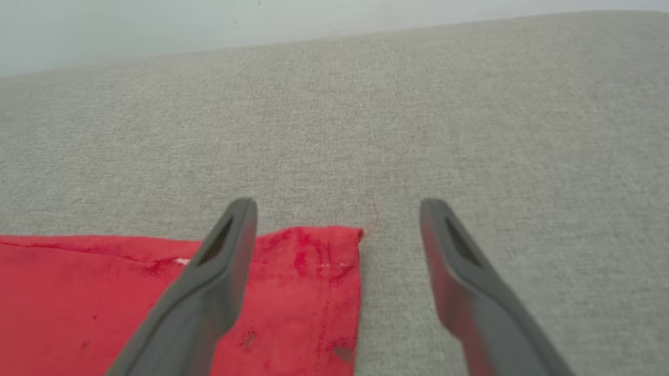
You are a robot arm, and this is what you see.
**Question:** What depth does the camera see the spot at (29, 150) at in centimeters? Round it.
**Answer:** 28 centimeters

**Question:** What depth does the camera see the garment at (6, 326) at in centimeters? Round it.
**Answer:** 18 centimeters

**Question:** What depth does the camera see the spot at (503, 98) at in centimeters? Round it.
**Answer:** 26 centimeters

